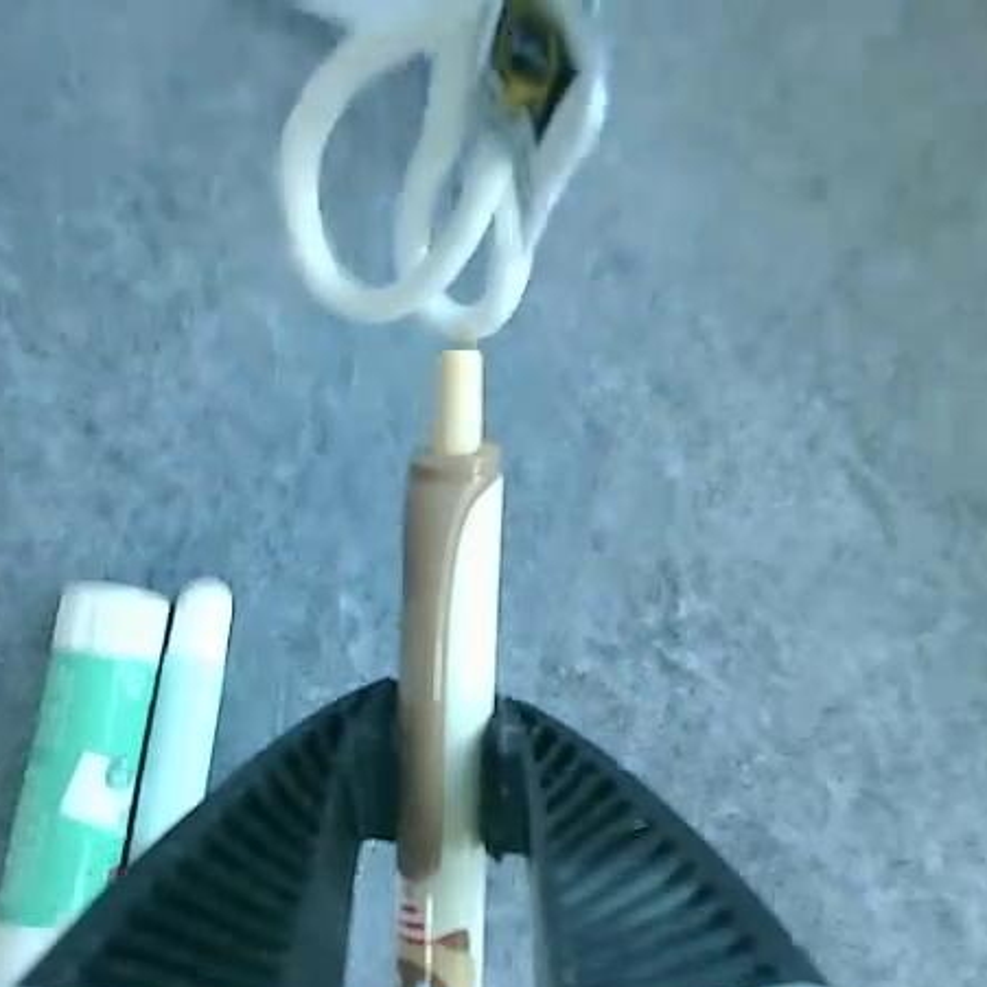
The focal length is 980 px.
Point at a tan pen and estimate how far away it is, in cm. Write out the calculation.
Location: (438, 594)
Edges: (399, 697), (493, 701)
Span in pixels = sqrt((493 - 399)^2 + (701 - 697)^2) = 94 px
Physical span: about 1.2 cm
Distance = focal length * physical span / span in pixels = 980 * 1.2 / 94 = 12.5 cm
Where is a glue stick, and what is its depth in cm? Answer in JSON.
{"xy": [73, 767], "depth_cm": 17.5}
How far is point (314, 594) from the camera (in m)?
0.207
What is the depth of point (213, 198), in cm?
22.1
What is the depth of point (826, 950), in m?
0.213
